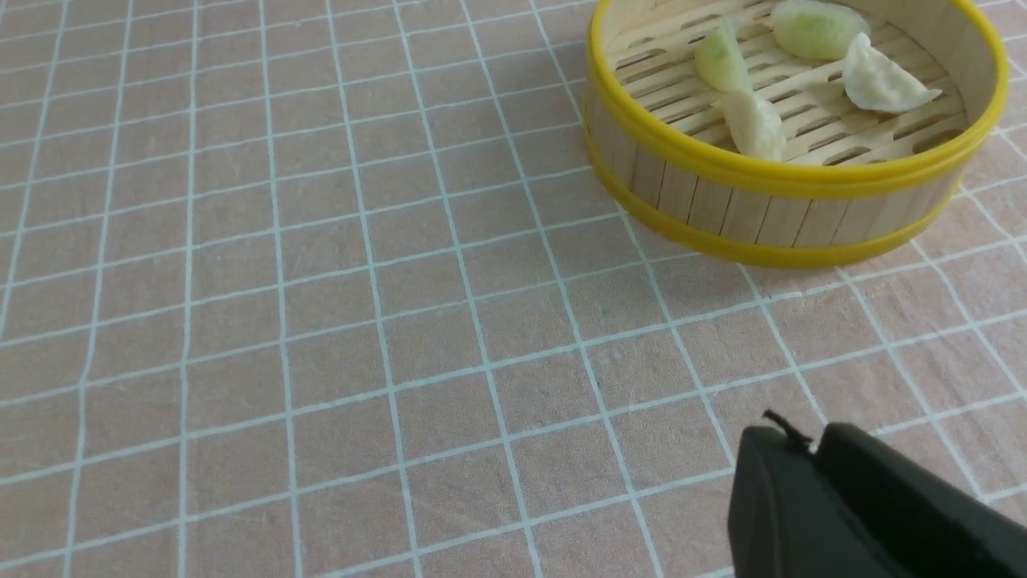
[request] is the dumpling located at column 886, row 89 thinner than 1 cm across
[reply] no
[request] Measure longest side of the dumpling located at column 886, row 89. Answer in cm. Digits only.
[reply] 4.6
